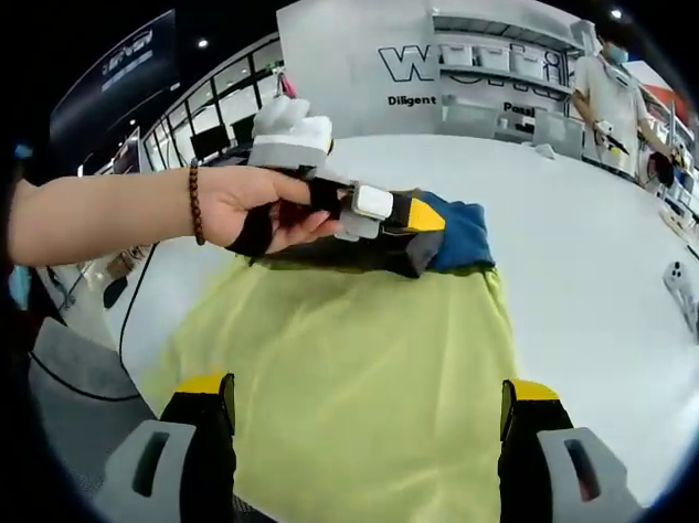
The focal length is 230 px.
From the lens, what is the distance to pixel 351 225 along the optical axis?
0.631ft

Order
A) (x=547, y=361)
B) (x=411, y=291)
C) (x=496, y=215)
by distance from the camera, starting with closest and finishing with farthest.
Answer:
(x=547, y=361), (x=411, y=291), (x=496, y=215)

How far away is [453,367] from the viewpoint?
0.149m

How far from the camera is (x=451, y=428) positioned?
11.4cm

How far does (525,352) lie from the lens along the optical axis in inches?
5.51

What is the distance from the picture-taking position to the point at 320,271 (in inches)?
10.38

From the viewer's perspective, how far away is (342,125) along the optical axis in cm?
244.7

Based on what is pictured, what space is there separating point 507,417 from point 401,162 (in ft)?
1.956

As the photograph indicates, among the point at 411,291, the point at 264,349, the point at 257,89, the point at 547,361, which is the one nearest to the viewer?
the point at 547,361

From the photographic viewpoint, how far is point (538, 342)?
0.465 ft

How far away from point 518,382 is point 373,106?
285.4 cm

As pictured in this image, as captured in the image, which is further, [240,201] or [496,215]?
[496,215]

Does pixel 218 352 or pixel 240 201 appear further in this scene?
pixel 218 352

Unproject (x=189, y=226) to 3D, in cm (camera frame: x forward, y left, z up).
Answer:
(13.9, 11.6, 2.7)

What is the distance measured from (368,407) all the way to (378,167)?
0.536m

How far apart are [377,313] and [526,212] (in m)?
0.309

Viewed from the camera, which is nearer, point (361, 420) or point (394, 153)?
point (361, 420)

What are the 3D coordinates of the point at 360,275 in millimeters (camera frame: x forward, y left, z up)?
(247, -12, -15)

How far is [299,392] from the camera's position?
15.7cm

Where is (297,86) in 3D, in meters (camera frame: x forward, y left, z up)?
(2.151, 0.646, 2.084)

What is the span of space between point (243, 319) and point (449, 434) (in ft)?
0.716

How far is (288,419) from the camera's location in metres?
0.139

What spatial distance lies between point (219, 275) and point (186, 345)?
0.114 metres
